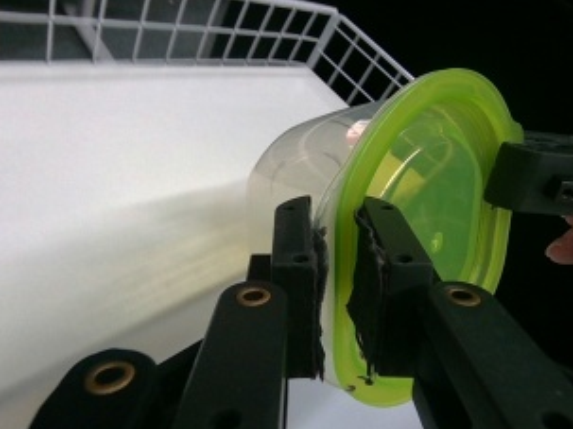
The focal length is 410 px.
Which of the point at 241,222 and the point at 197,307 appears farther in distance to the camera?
the point at 241,222

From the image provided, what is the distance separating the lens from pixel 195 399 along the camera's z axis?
1.93 inches

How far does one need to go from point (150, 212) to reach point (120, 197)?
0.015m

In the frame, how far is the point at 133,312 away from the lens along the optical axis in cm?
15.6

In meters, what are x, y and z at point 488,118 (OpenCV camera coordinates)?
(0.076, -0.036, 0.151)

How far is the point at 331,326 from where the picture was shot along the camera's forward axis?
0.335 feet

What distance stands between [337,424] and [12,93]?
212 millimetres

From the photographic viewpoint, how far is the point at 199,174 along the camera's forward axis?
0.723 feet

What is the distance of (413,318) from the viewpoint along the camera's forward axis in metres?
0.076

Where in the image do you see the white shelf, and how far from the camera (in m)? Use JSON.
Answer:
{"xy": [65, 199], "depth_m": 0.172}

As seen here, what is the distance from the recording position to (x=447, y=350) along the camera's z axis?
0.197 feet

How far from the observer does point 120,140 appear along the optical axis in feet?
0.685

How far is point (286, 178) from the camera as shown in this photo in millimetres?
159

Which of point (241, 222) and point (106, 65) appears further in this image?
point (106, 65)

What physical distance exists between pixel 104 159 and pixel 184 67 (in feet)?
0.376

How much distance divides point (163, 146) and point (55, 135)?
0.051m

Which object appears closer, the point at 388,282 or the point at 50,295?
the point at 388,282

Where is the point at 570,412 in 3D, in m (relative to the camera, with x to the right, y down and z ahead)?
(0.032, 0.023, 0.046)
